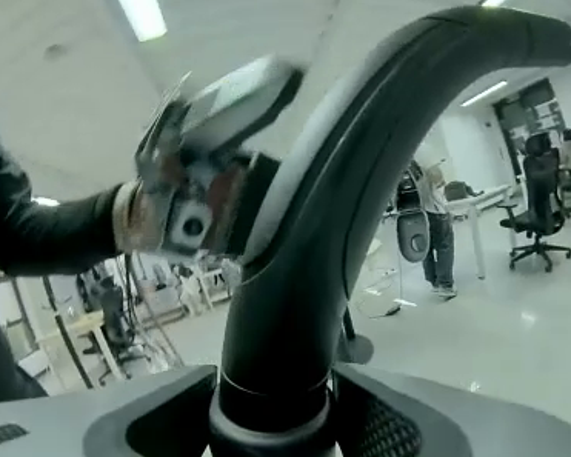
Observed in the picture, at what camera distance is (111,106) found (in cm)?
209.4

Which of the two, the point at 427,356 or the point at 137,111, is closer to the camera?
the point at 427,356

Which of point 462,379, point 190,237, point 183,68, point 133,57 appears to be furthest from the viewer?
point 183,68

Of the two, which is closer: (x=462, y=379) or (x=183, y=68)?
(x=462, y=379)

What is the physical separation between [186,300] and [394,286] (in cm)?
355.8

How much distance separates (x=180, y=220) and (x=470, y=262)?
3121mm

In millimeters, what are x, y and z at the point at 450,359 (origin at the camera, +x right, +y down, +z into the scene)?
(1011, 765, 1123)

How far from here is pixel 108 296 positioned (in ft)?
7.168

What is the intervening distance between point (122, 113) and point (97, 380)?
3259mm

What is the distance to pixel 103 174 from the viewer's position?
3.244m

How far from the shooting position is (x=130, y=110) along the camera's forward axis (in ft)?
7.513

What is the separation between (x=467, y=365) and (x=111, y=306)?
3.265 metres

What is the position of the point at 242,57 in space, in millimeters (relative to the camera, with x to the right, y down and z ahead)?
(-447, -1883, 2260)

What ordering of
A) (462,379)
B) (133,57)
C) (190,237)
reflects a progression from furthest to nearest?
(133,57) > (462,379) > (190,237)

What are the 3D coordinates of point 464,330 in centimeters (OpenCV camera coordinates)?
(126.2, 68.0, 132.4)

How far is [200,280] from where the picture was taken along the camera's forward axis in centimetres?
421.9

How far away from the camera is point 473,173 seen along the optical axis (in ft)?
15.277

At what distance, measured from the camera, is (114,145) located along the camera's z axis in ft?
8.942

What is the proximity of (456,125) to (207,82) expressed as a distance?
18.170ft

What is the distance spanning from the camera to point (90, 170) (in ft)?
9.641

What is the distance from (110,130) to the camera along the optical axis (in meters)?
2.422

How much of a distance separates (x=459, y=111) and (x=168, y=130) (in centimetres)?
697.7
